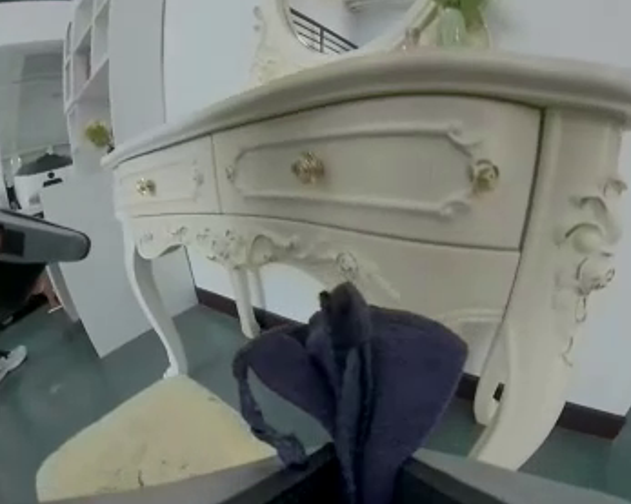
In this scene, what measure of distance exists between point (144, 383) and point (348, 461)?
45.93 inches

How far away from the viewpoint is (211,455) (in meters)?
0.220

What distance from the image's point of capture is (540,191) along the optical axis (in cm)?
17.8

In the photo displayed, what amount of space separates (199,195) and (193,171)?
0.040m

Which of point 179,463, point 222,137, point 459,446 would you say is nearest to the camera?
point 179,463

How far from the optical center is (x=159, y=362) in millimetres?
1024

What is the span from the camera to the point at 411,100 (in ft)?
0.666

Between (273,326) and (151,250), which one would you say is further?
(273,326)

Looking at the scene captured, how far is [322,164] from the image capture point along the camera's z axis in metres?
0.275

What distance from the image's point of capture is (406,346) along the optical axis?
0.078 metres

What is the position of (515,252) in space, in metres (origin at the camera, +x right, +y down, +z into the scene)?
(0.172, -0.007, 0.200)

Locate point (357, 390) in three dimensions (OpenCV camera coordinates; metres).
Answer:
(0.012, 0.041, 0.073)

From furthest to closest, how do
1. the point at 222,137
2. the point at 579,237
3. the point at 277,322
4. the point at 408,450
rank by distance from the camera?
the point at 277,322 > the point at 222,137 > the point at 579,237 > the point at 408,450

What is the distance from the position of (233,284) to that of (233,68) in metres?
0.771

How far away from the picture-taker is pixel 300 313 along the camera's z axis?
104.3 cm

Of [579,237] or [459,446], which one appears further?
[459,446]

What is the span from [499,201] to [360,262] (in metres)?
0.140

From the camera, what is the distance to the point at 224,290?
51.88 inches

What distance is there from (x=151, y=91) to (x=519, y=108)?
4.867ft

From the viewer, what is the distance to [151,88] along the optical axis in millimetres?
1149

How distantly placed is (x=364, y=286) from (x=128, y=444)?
31.5 cm

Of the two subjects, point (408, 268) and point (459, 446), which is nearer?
point (408, 268)

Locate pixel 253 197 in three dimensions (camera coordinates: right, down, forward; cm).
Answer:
(-8.4, -7.4, 37.6)
